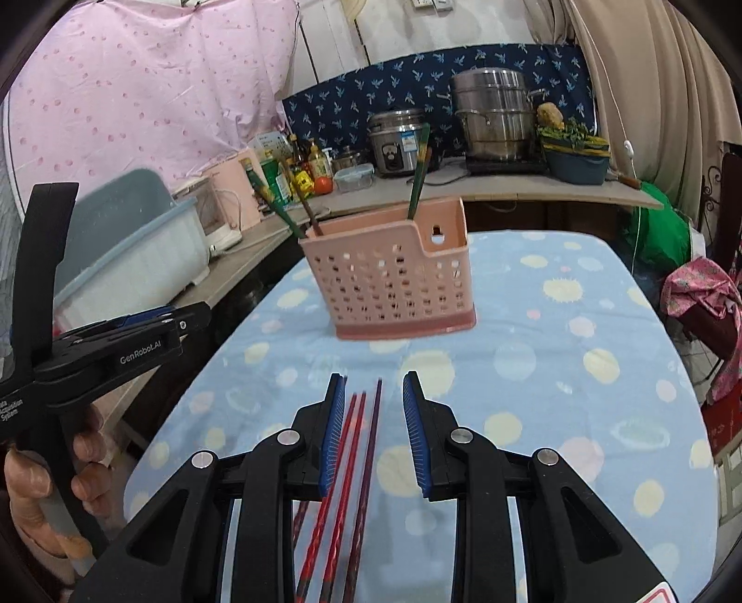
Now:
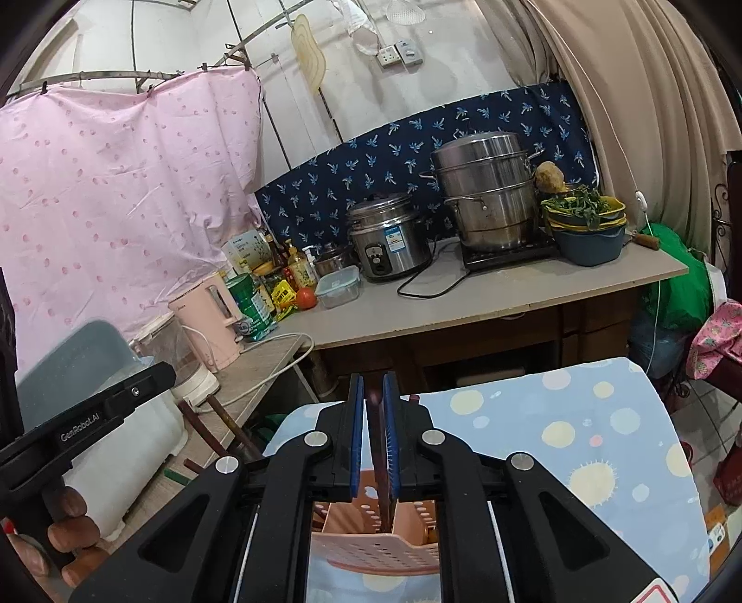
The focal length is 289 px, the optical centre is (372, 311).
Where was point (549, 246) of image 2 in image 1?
[540, 164]
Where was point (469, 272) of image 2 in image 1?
[470, 174]
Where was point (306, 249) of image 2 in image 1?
[325, 151]
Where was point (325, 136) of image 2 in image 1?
[354, 58]
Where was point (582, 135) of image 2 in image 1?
[587, 92]
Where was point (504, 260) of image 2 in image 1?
[501, 168]
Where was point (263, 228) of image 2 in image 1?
[286, 132]
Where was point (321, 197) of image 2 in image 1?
[344, 108]
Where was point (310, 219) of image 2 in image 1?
[331, 126]
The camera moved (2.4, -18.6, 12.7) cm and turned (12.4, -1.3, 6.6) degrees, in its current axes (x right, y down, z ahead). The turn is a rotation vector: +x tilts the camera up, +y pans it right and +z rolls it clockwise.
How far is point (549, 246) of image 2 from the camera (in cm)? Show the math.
Match in image 1: (540, 164)
Lens distortion: too large to triangulate
Depth ≈ 67.2 cm
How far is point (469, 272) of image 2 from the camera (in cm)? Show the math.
Match in image 1: (470, 174)
Lens distortion: too large to triangulate
Depth ≈ 78.0 cm
